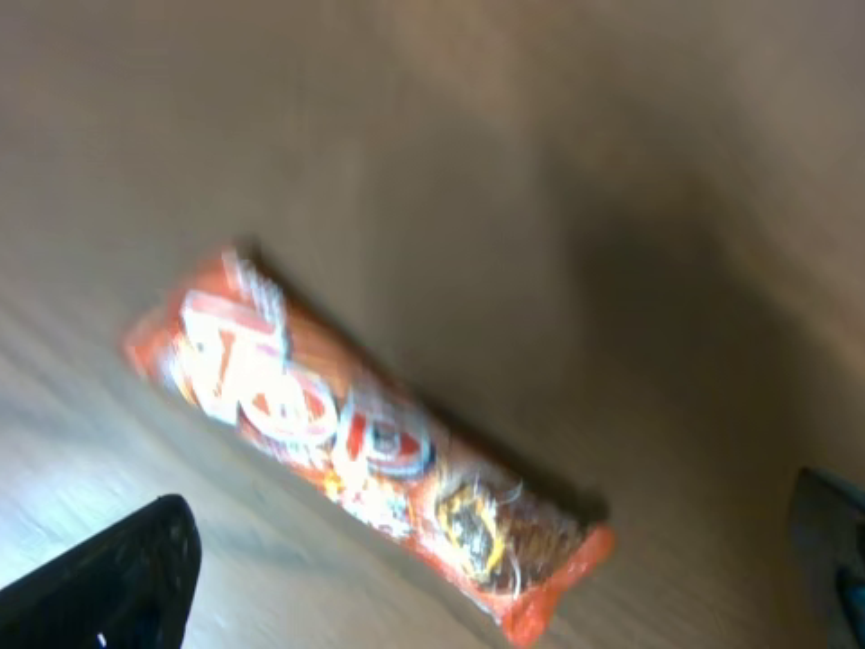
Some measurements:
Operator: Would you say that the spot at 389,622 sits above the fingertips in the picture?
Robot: no
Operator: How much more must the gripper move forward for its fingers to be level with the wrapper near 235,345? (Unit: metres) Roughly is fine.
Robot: around 0.10 metres
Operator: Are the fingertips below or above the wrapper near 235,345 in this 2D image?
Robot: below
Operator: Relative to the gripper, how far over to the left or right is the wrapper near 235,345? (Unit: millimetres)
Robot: left 81 millimetres
